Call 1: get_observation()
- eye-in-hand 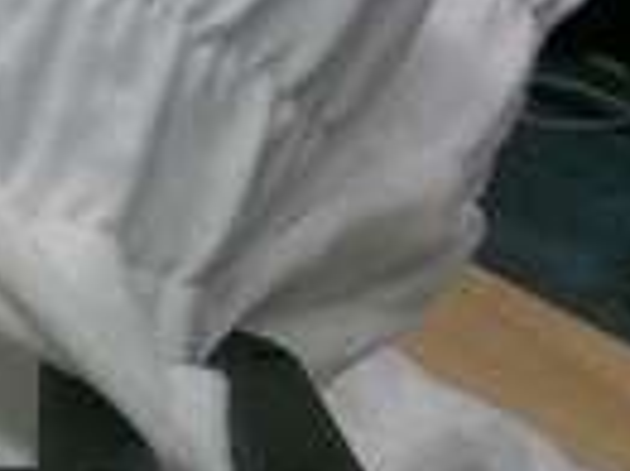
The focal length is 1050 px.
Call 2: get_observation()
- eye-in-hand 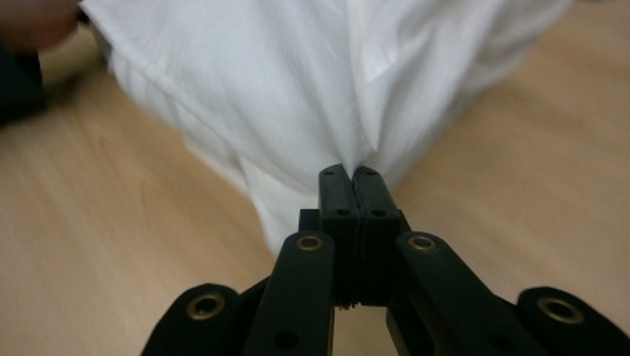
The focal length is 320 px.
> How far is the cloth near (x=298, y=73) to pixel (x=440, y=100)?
The distance separating the cloth near (x=298, y=73) and pixel (x=440, y=100) is roughly 0.063 meters.
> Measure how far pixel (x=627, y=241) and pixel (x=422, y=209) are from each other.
Measured in 3D, the distance from pixel (x=627, y=241) to pixel (x=422, y=209) is 0.102 meters.
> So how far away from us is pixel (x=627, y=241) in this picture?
The distance between the camera and pixel (x=627, y=241) comes out to 0.165 meters.
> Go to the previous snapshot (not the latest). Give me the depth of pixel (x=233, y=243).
The camera sees pixel (x=233, y=243) at a depth of 0.103 meters.
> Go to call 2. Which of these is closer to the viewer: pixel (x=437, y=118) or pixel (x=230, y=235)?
In the depth comparison of pixel (x=437, y=118) and pixel (x=230, y=235), the closer one is pixel (x=437, y=118).
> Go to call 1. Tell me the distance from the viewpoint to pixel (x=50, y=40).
Pixel (x=50, y=40) has a depth from the camera of 0.093 meters.
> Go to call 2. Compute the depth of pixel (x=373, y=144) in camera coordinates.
From the lens, pixel (x=373, y=144) is about 0.130 meters away.
